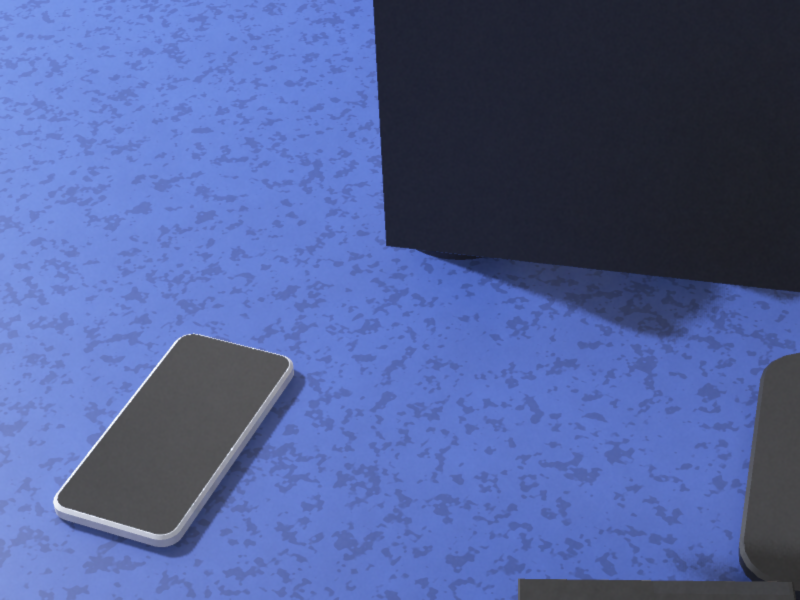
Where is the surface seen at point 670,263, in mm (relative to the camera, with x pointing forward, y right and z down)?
(866, 125, -17)

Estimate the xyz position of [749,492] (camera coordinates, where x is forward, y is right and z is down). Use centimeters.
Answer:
(91.2, 17.0, 9.3)

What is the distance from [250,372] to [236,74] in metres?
0.312

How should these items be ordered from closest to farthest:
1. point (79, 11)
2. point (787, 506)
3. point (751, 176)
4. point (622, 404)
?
1. point (751, 176)
2. point (787, 506)
3. point (622, 404)
4. point (79, 11)

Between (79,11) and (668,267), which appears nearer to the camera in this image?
(668,267)

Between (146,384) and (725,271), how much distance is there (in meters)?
0.318

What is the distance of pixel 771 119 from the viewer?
0.806 meters

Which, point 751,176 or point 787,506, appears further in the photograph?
point 787,506

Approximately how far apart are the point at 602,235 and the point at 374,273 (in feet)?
0.772

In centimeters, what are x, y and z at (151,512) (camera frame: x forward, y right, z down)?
(92.0, -12.2, 10.4)

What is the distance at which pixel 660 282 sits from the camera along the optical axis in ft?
3.469

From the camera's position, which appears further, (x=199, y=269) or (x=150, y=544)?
(x=199, y=269)

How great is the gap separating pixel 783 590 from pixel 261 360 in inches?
13.27

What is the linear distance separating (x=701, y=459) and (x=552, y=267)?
0.567 ft

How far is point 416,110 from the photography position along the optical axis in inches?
33.29

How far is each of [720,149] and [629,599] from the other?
20.0 centimetres

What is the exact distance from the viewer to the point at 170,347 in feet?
3.378

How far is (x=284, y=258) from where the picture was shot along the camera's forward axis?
1.088 meters

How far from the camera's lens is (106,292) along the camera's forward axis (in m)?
1.070

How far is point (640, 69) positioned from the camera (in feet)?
2.643

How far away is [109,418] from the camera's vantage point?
98.6cm

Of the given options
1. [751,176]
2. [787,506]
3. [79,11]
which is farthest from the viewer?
[79,11]

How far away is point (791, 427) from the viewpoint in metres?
0.947
